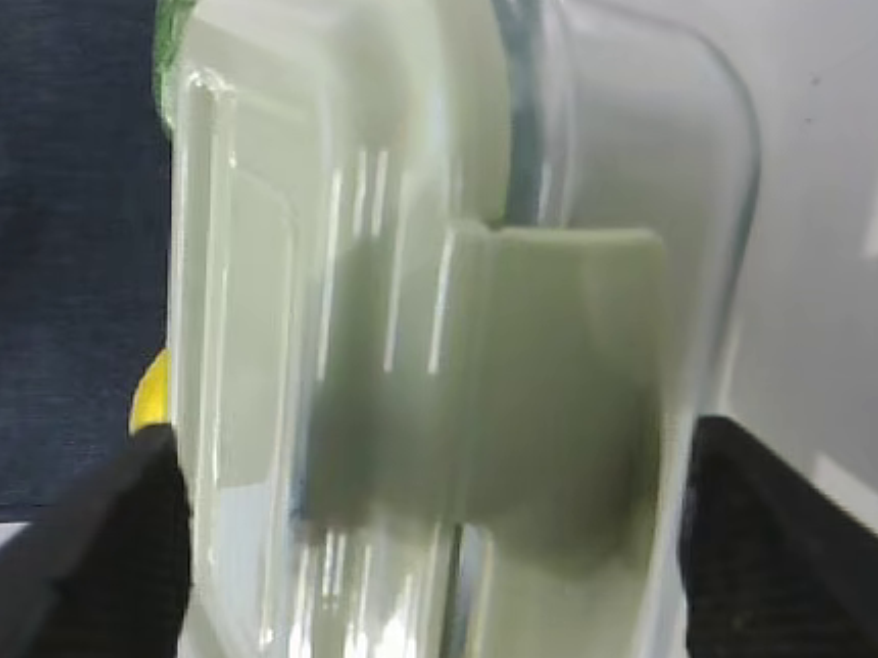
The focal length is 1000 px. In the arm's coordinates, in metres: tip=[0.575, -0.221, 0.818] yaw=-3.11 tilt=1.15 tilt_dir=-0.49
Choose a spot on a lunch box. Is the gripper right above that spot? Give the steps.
Lunch box: pixel (395, 399)
Where the gripper would land: (428, 487)
Offset right in the picture ~ 0.009 m (measured parallel to the ground, though from here the point appears left of the landing spot)
Offset up in the picture ~ 0.012 m
Picture right, in the arm's axes = (cos(yaw), sin(yaw)) = (cos(-3.11), sin(-3.11)) = (-1.000, -0.032)
Picture up, in the arm's axes = (-sin(yaw), cos(yaw)) = (0.032, -1.000)
Move = offset right * picture right + offset up * picture up = 0.009 * (-1.000, -0.032) + 0.012 * (0.032, -1.000) = (-0.009, -0.012) m
New position = tip + move = (0.575, -0.221) + (-0.009, -0.012) = (0.566, -0.233) m
Distance to move = sqrt((-0.009)**2 + (-0.012)**2) = 0.015 m
Lined up (within 0.02 m)? 0.015 < 0.02, so yes
